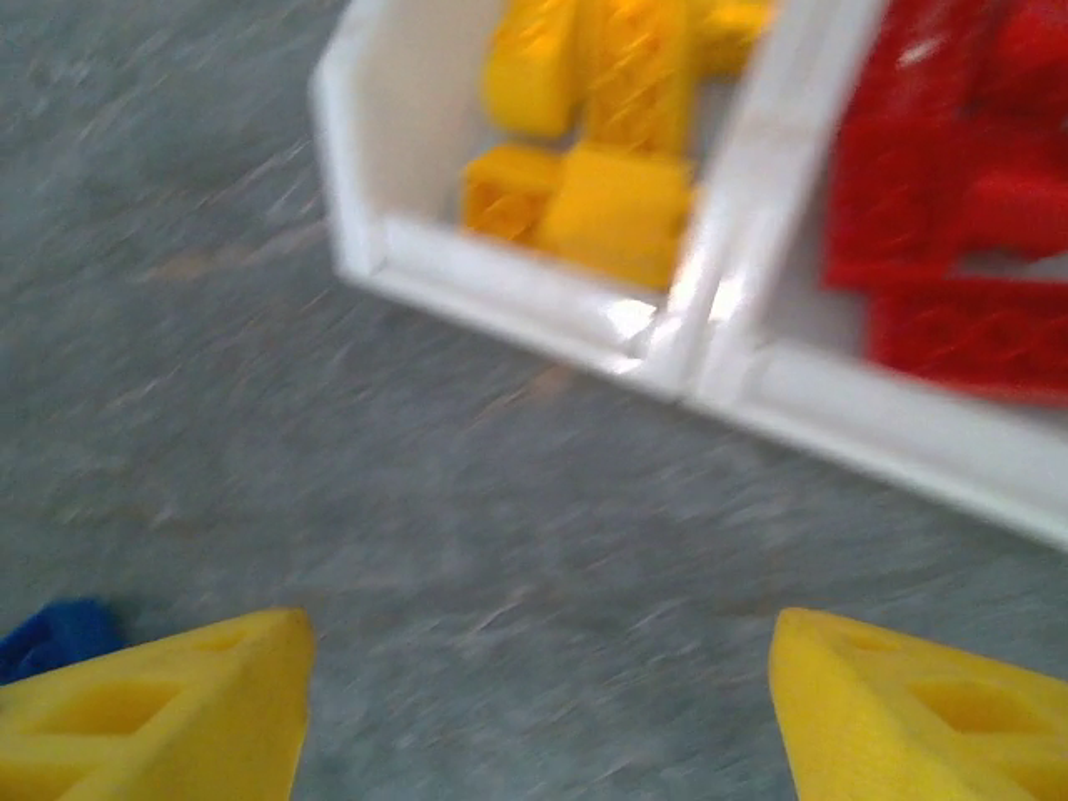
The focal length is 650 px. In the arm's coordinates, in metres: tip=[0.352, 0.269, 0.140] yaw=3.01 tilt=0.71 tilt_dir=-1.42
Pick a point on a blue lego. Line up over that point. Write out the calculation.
Blue lego: at (69, 633)
Going straight down, the gripper lands at: (631, 586)
Error right in the image ~ -0.192 m
Error up in the image ~ -0.016 m
Image right, in the arm's axes = (cos(yaw), sin(yaw)) = (cos(3.01), sin(3.01)) = (-0.991, 0.131)
Image up, in the arm's axes = (-sin(yaw), cos(yaw)) = (-0.131, -0.991)
Move = error right * image right + error up * image up = -0.192 * (-0.991, 0.131) + (-0.016) * (-0.131, -0.991) = (0.192, -0.009) m
Goal = tip + move = (0.352, 0.269) + (0.192, -0.009) = (0.544, 0.260) m
Length of the move = sqrt(0.192**2 + (-0.009)**2) = 0.192 m
Lined up before the move (within 0.02 m)? 0.192 >= 0.02, so no
